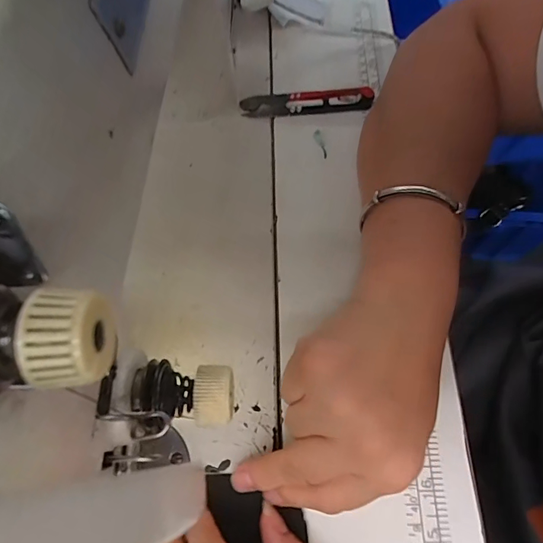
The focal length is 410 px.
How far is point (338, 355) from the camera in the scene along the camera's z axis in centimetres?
19.3

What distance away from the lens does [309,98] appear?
339 millimetres

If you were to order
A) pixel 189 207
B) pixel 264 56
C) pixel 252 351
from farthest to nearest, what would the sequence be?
pixel 264 56 → pixel 189 207 → pixel 252 351

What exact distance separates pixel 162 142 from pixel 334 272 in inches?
6.61

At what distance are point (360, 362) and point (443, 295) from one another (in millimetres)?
61

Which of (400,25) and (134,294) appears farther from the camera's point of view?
(400,25)

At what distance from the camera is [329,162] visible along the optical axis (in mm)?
320

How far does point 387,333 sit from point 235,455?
0.400 feet

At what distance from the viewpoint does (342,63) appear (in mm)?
379

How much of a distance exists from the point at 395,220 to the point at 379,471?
0.132 meters

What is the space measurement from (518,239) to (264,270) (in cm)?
77.4

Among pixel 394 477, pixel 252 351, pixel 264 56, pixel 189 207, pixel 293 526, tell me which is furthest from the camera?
pixel 264 56

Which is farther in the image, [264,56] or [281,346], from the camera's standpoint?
[264,56]

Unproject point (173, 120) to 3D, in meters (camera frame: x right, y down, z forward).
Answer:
(-0.077, -0.119, 0.324)

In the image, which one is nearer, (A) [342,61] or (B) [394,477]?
(B) [394,477]

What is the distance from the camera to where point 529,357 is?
1.285 feet

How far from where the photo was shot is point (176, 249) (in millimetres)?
300

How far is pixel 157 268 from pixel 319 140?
0.530ft

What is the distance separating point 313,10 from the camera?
41.4 cm

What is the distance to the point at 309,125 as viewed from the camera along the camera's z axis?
33.6 centimetres

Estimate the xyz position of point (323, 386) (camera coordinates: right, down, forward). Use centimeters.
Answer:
(2.4, 5.2, 18.7)

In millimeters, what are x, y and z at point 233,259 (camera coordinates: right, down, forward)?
(-28, -9, 303)

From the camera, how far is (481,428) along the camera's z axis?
398mm
